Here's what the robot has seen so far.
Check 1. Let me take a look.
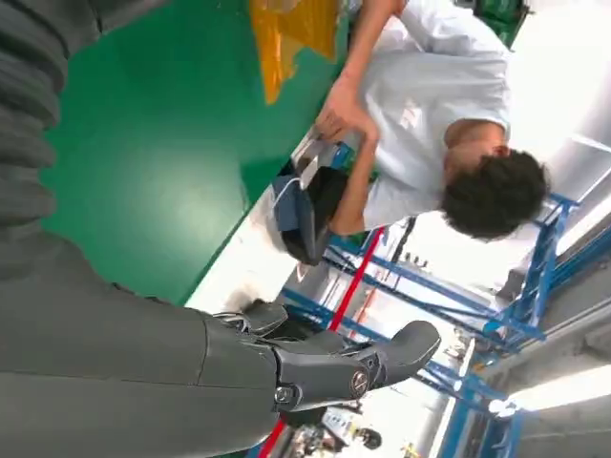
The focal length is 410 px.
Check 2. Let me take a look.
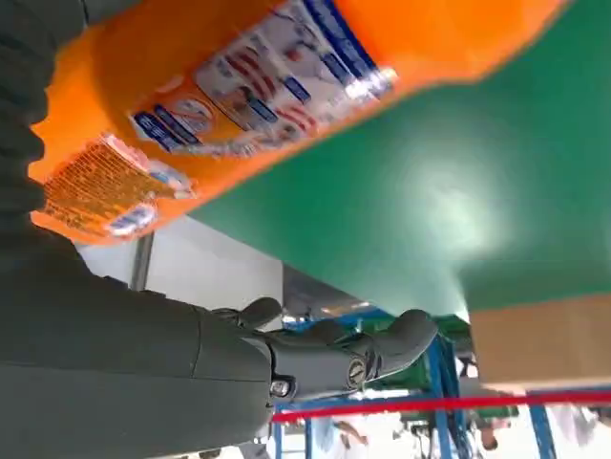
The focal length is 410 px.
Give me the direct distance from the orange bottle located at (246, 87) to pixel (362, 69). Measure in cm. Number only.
3.8
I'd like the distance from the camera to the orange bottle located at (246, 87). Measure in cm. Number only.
13.7
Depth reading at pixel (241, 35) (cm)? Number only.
12.5
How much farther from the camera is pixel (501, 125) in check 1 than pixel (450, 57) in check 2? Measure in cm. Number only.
88.4
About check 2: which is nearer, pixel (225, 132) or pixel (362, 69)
pixel (362, 69)
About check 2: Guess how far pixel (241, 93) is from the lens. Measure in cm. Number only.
13.9
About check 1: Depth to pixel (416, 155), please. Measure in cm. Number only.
113.7
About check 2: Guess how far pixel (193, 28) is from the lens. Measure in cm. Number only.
12.8
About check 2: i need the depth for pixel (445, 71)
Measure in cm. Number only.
12.6
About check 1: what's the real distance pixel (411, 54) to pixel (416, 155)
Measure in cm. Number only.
27.0
